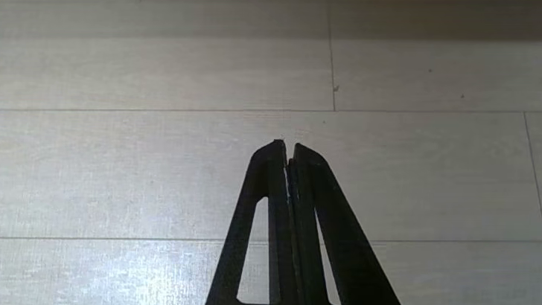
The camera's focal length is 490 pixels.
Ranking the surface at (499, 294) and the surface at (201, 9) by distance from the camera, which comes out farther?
surface at (201, 9)

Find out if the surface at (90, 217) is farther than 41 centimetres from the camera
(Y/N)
Y

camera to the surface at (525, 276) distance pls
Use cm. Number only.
66.3

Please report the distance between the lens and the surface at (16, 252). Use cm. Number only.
64.0

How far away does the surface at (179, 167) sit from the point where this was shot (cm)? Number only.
69.6

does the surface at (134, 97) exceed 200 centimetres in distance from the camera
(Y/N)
N

